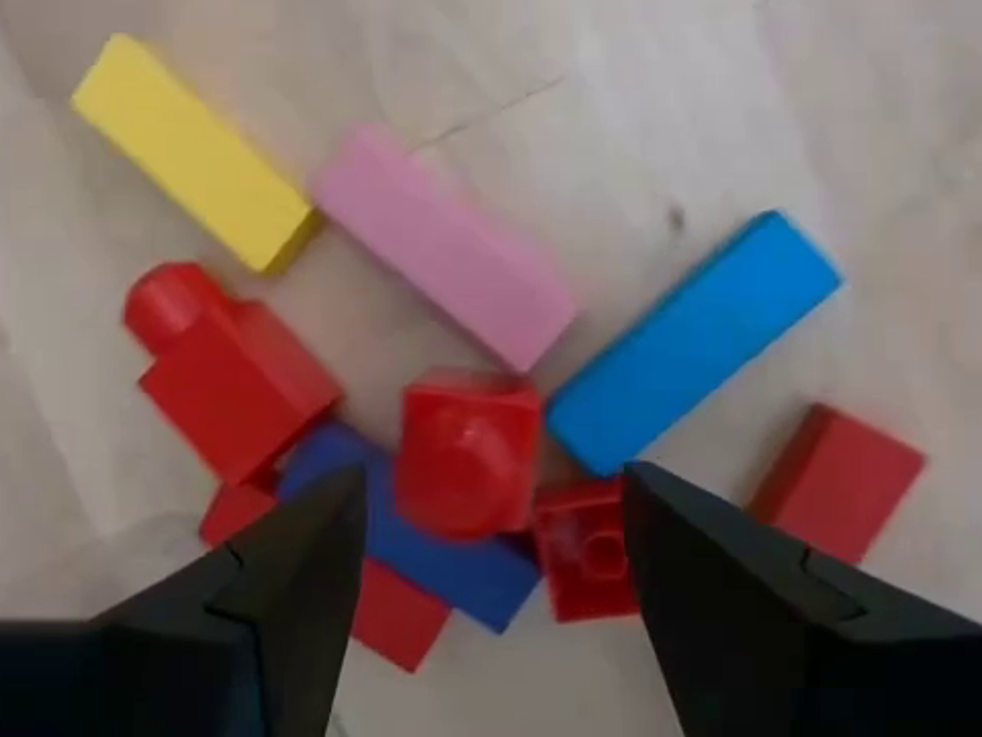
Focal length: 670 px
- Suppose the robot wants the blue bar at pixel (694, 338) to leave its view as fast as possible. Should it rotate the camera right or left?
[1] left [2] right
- [1]
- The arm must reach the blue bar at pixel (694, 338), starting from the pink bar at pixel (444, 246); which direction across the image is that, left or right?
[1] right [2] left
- [1]
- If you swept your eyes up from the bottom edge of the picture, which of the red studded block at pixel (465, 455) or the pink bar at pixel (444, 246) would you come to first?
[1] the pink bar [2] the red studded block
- [2]
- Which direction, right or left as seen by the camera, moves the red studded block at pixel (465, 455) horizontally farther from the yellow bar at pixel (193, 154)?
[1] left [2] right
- [2]
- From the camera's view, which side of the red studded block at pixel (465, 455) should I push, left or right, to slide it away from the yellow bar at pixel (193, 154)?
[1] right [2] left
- [2]
